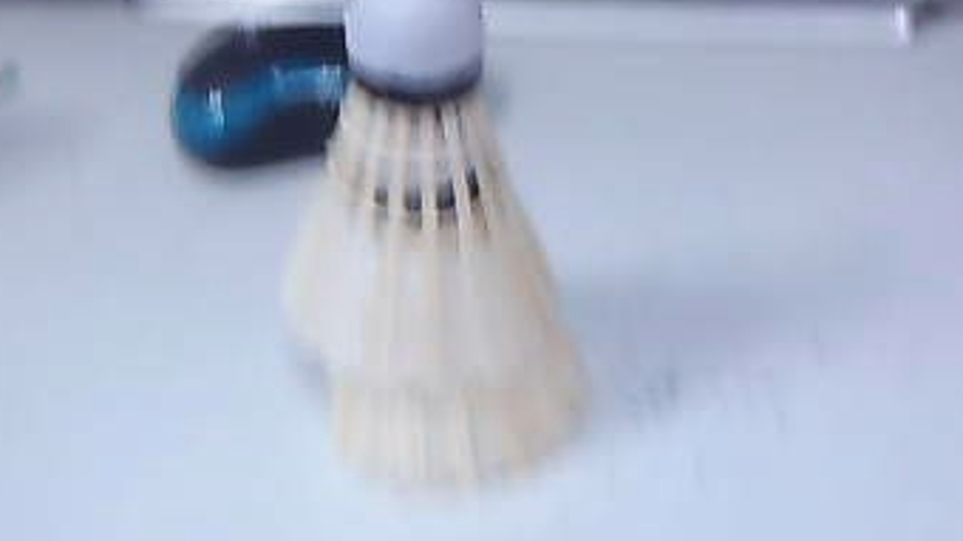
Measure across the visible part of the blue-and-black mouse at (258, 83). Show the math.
Physical size ≈ 4.3 cm
Edges: (257, 26), (261, 162)
Size in pixels = √((261 − 257)² + (162 − 26)²) = 136 px
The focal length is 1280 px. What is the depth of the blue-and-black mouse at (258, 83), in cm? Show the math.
Distance from the camera = focal length × physical size ÷ size in pixels = 1280 × 4.3 ÷ 136 = 40.5 cm
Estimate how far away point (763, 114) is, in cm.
40.1
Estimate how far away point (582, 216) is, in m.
0.370
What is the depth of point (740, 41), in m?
0.443
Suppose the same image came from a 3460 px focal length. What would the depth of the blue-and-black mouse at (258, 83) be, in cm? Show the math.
Distance from the camera = focal length × physical size ÷ size in pixels = 3460 × 4.3 ÷ 136 = 109.4 cm
